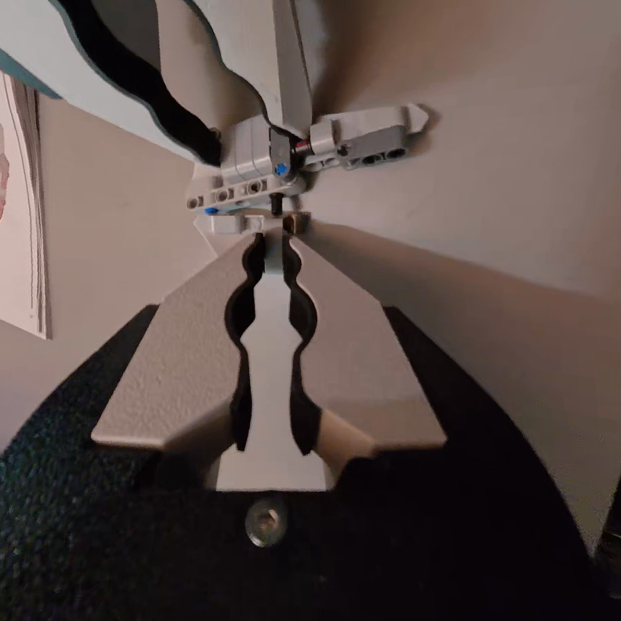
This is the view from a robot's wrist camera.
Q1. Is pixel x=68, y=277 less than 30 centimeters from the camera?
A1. Yes

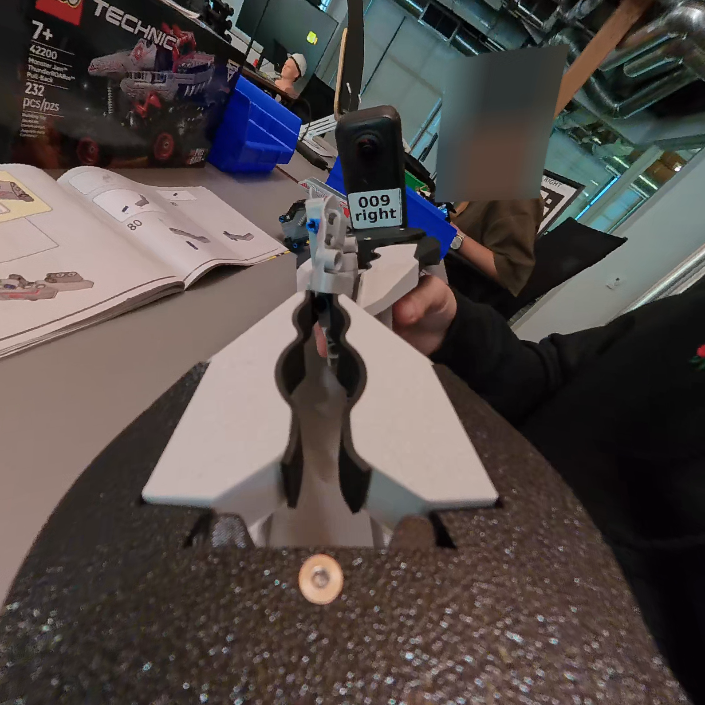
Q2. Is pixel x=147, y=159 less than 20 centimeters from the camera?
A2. No

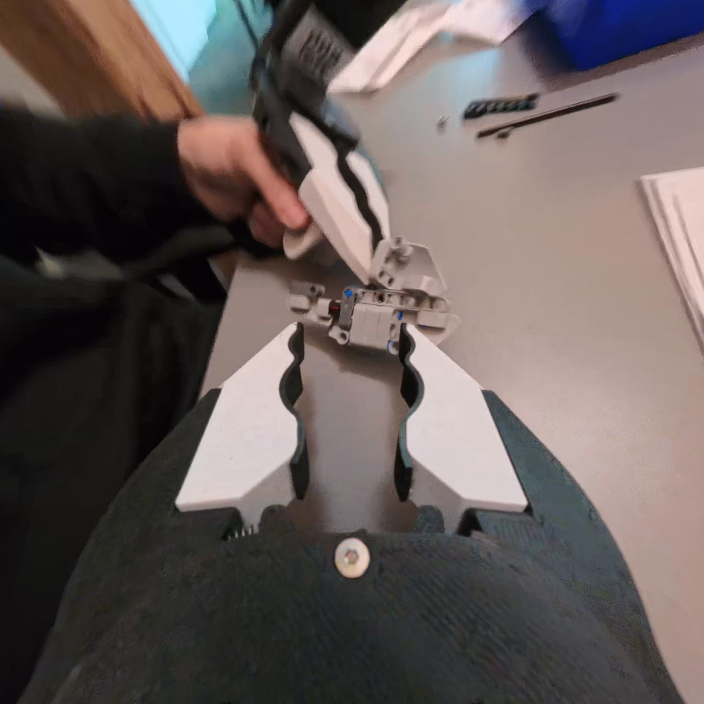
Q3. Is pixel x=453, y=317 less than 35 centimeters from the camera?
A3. Yes

